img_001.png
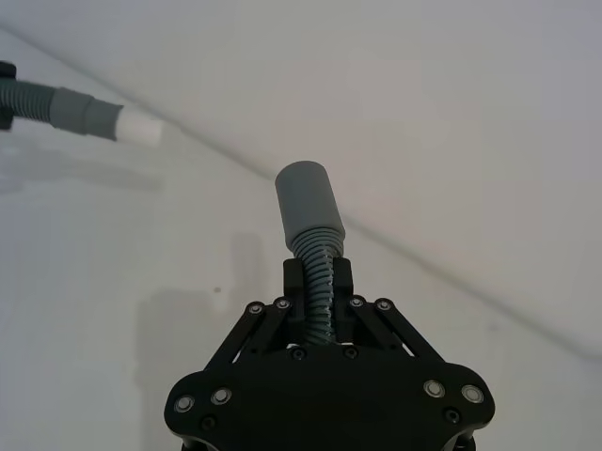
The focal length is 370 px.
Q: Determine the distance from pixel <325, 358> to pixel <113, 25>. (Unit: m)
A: 0.476 m
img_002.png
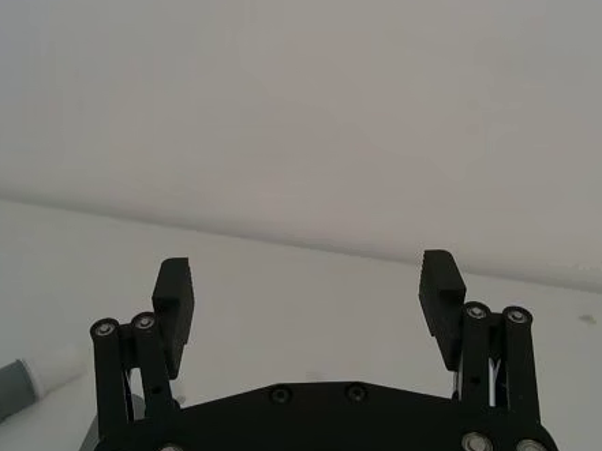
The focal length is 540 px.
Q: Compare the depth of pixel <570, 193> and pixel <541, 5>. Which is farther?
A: pixel <570, 193>
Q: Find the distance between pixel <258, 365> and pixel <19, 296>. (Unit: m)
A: 0.160 m
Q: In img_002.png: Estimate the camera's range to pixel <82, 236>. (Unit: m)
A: 0.397 m
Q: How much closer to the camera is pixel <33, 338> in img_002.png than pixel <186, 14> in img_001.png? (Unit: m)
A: 0.079 m
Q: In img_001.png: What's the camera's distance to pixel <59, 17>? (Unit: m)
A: 0.437 m
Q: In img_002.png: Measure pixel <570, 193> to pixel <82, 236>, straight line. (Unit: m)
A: 0.353 m
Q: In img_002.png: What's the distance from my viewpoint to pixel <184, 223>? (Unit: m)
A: 0.459 m
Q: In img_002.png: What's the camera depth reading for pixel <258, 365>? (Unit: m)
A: 0.307 m
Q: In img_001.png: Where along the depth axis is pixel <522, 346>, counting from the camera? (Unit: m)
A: 0.318 m
